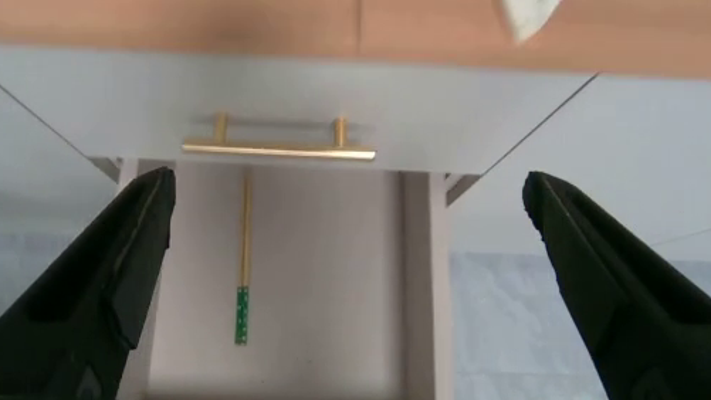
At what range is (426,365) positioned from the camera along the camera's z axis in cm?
49.0

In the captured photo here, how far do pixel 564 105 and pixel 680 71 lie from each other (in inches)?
2.92

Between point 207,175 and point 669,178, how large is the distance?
20.56 inches

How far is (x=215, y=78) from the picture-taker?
11.19 inches

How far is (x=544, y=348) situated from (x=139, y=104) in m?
0.89

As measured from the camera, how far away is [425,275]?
50.7 centimetres

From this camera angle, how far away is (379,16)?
0.24 meters

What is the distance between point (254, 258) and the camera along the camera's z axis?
587 millimetres

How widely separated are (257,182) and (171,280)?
0.543 feet

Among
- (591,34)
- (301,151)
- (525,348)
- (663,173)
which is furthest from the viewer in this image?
(525,348)

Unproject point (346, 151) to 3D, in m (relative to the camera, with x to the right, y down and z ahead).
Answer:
(-0.007, -0.038, 0.358)

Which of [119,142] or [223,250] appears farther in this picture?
[223,250]

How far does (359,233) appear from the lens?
60.7cm

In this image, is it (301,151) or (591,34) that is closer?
(591,34)

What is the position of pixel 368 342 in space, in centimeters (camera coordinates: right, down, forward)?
(1.5, 17.7, 58.2)

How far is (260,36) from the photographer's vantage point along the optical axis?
0.765 ft

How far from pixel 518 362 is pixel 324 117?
0.78 meters

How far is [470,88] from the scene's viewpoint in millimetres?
304

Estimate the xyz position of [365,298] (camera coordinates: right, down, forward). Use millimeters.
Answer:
(11, 124, 592)

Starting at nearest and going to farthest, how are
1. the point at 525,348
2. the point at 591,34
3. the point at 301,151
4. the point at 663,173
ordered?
the point at 591,34, the point at 301,151, the point at 663,173, the point at 525,348

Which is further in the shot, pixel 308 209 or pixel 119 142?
pixel 308 209

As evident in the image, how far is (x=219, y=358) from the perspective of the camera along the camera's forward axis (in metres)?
0.56

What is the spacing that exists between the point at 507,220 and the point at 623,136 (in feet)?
0.96
